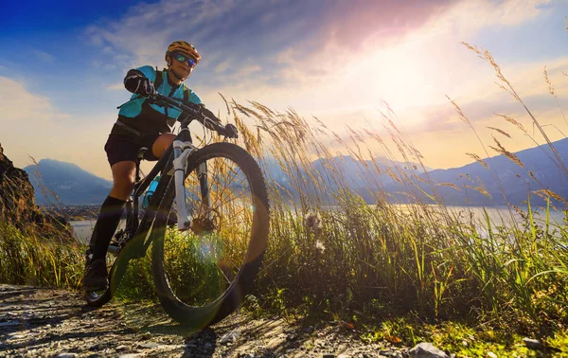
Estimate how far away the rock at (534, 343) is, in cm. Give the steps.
Edges: (523, 341), (543, 344)
Actual size ~ 9.6 cm
Apparent size = sqrt((543 - 523)**2 + (344 - 341)**2) = 20 px
Focal length ~ 310 px
Distance = focal length * actual size / apparent size = 310 * 9.6 / 20 = 148.8 cm
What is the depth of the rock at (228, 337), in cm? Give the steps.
Edges: (220, 343), (239, 332)
Actual size ~ 13.1 cm
Apparent size = sqrt((239 - 220)**2 + (343 - 332)**2) = 22 px
Distance = focal length * actual size / apparent size = 310 * 13.1 / 22 = 184.6 cm
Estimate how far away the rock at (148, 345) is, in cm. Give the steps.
Edges: (139, 345), (158, 345)
Actual size ~ 11.3 cm
Apparent size = 158 - 139 = 19 px
Distance = focal length * actual size / apparent size = 310 * 11.3 / 19 = 184.4 cm
